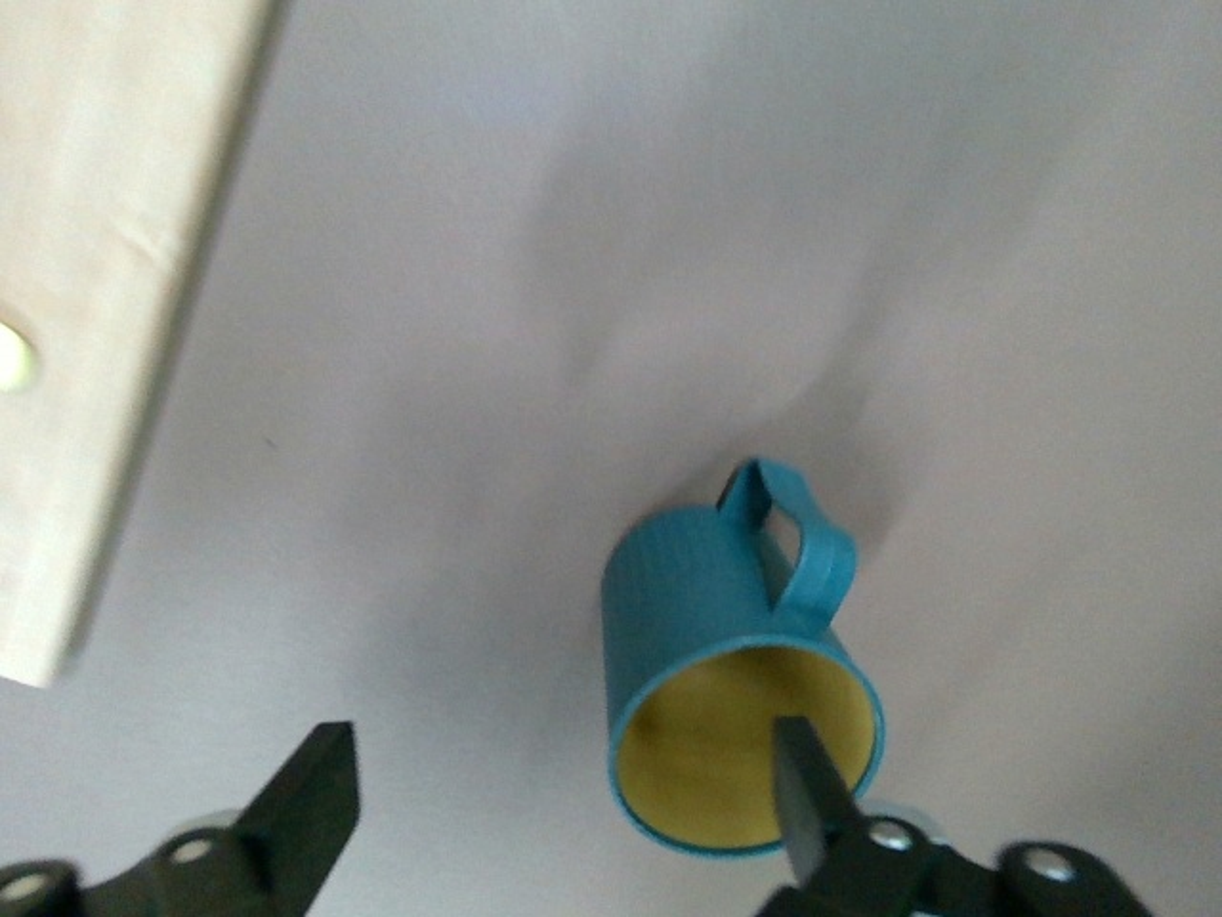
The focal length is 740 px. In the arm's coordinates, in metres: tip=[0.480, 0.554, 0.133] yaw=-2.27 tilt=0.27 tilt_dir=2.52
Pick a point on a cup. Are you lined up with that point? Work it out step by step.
Cup: at (718, 640)
Going straight down, the gripper lands at: (575, 489)
Error right in the image ~ 0.039 m
Error up in the image ~ 0.000 m
Image right, in the arm's axes = (cos(yaw), sin(yaw)) = (cos(-2.27), sin(-2.27)) = (-0.644, -0.765)
Image up, in the arm's axes = (-sin(yaw), cos(yaw)) = (0.765, -0.644)
Move = error right * image right + error up * image up = 0.039 * (-0.644, -0.765) + 0.000 * (0.765, -0.644) = (-0.025, -0.030) m
New position = tip + move = (0.480, 0.554) + (-0.025, -0.030) = (0.455, 0.524) m
Length of the move = sqrt((-0.025)**2 + (-0.030)**2) = 0.039 m
Lined up (within 0.02 m)? 0.039 >= 0.02, so no
